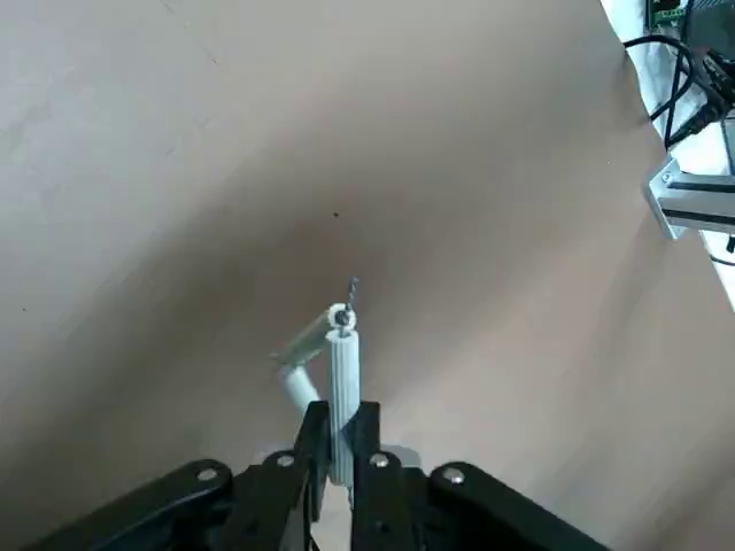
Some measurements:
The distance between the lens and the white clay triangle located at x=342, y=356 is 14.2 centimeters.
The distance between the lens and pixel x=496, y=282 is 42.6 centimeters.
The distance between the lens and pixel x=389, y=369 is 41.3 centimeters.
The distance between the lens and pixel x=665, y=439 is 57.5 centimeters.
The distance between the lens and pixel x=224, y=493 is 10.4 centimeters.
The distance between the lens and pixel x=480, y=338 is 43.7 centimeters.
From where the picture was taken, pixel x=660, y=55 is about 41.5 centimeters away.
